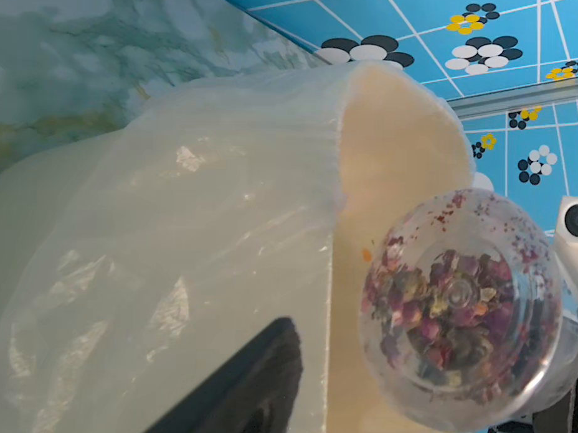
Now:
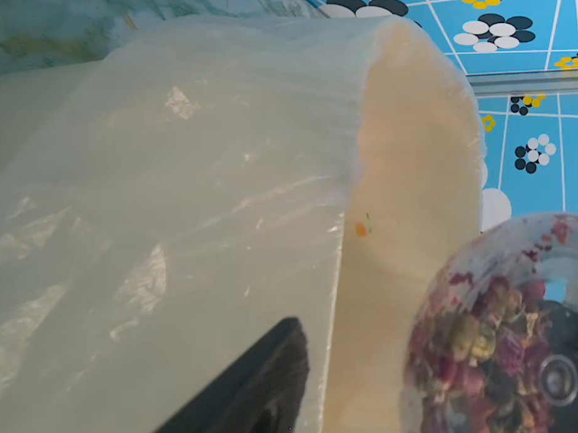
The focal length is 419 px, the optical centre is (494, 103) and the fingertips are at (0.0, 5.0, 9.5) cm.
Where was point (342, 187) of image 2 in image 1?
[328, 212]
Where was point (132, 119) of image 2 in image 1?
[149, 177]
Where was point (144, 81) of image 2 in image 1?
[156, 144]
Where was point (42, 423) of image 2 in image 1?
out of view
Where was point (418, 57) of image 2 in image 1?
[394, 92]
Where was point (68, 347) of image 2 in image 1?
[113, 372]
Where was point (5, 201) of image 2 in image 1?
[53, 256]
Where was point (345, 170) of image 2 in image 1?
[330, 197]
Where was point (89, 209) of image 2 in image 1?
[121, 256]
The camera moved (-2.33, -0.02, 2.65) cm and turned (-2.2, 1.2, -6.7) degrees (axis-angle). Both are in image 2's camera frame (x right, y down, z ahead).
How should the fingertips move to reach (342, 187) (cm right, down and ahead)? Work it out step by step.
In image 1: (328, 212)
Lens distortion: small
Without the rotation = (328, 212) rotated by (2.2, -1.2, 6.7) degrees = (309, 175)
Parallax in x = 309 - 342 = -33 px
Pixels from centre = 309 - 494 = -185 px
Depth = (focal length · move right - pixels from centre · move ahead) / parallax = (419 · (-2.33) - (-185) · 2.65) / (-33) = (-976.27 - (-490.25)) / (-33) = -486.02 / (-33) = 14.7 cm
Right of the camera ≈ -5.4 cm
Down from the camera ≈ 2.8 cm
From the fingertips = (right, down, depth) - fingertips = (-5.4, 2.8, 14.7) - (0.0, 5.0, 9.5) = (-5.4, -2.2, 5.2) cm
Would closing now pinch that exact spot? no
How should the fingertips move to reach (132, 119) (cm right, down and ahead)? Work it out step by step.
In image 1: (149, 177)
Lens distortion: small
Without the rotation = (149, 177) rotated by (2.2, -1.2, 6.7) degrees = (130, 120)
Parallax in x = 130 - 132 = -2 px, too small to triangulate
Estimated depth ≈ 13.5 cm
Right of the camera = (x - centre x) · depth / focal length = (132 - 494) · 13.5 / 419 = -11.7 cm
Down from the camera = (y - centre y) · depth / focal length = (119 - 103) · 13.5 / 419 = 0.5 cm
From the fingertips = (right, down, depth) - fingertips = (-11.7, 0.5, 13.5) - (0.0, 5.0, 9.5) = (-11.7, -4.5, 4.0) cm
Would closing now pinch that exact spot? no
